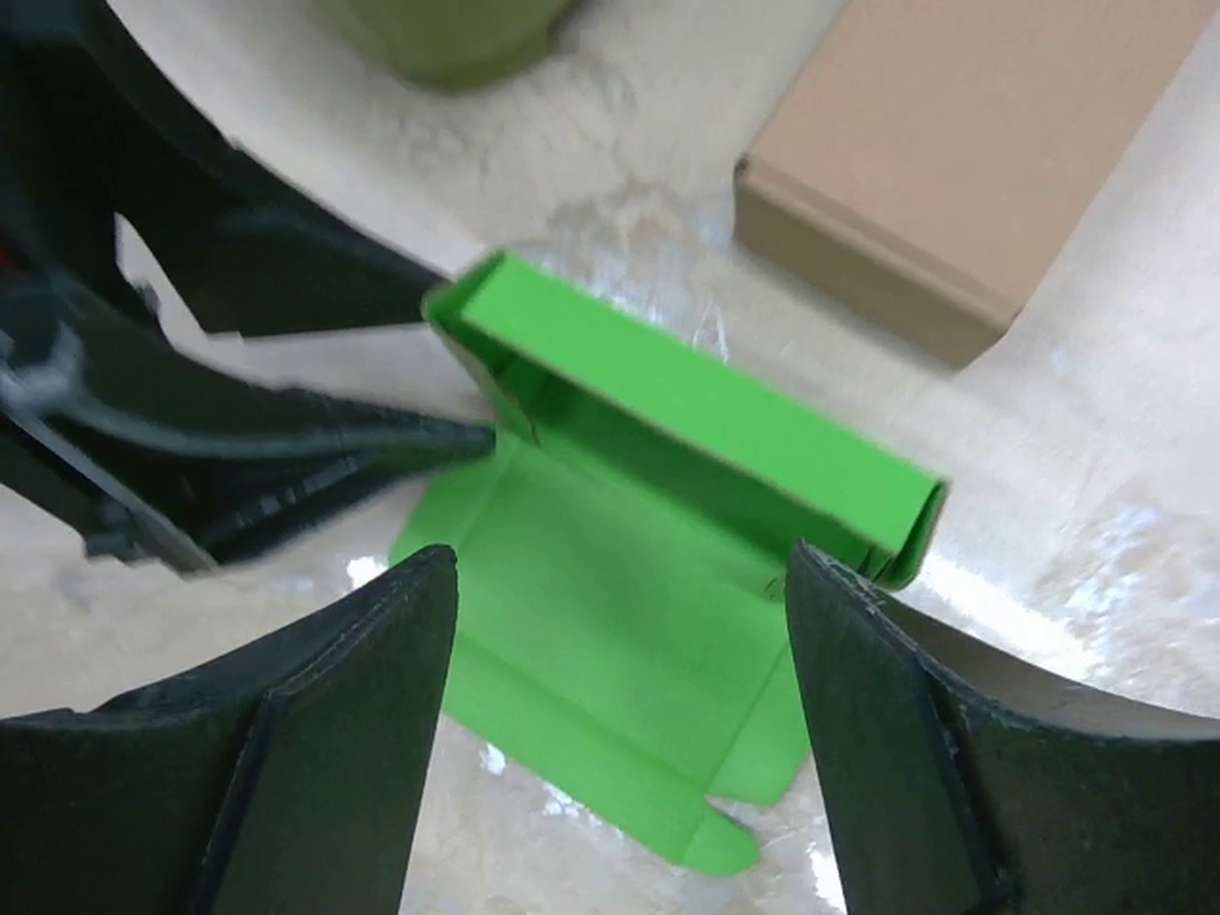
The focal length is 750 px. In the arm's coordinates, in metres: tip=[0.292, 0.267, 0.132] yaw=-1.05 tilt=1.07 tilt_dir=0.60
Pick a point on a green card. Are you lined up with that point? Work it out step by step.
Green card: at (630, 525)
Going straight down, the gripper lands at: (666, 582)
Gap right in the picture ≈ -0.013 m
Gap up in the picture ≈ 0.019 m
Picture right, in the arm's axes = (cos(yaw), sin(yaw)) = (cos(-1.05), sin(-1.05)) = (0.498, -0.867)
Picture up, in the arm's axes = (-sin(yaw), cos(yaw)) = (0.867, 0.498)
Move = gap right * picture right + gap up * picture up = -0.013 * (0.498, -0.867) + 0.019 * (0.867, 0.498) = (0.010, 0.021) m
Target = tip + move = (0.292, 0.267) + (0.010, 0.021) = (0.302, 0.288) m
Length of the move = sqrt(0.010^2 + 0.021^2) = 0.023 m
Lined up (within 0.02 m)? 0.023 >= 0.02, so no
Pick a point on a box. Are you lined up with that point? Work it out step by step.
Box: at (921, 176)
Going straight down, the gripper lands at: (666, 582)
Gap right in the picture ≈ 0.079 m
Gap up in the picture ≈ 0.112 m
Picture right, in the arm's axes = (cos(yaw), sin(yaw)) = (cos(-1.05), sin(-1.05)) = (0.498, -0.867)
Picture up, in the arm's axes = (-sin(yaw), cos(yaw)) = (0.867, 0.498)
Move = gap right * picture right + gap up * picture up = 0.079 * (0.498, -0.867) + 0.112 * (0.867, 0.498) = (0.136, -0.013) m
Target = tip + move = (0.292, 0.267) + (0.136, -0.013) = (0.428, 0.254) m
Length of the move = sqrt(0.136^2 + (-0.013)^2) = 0.137 m
Lined up (within 0.02 m)? 0.137 >= 0.02, so no
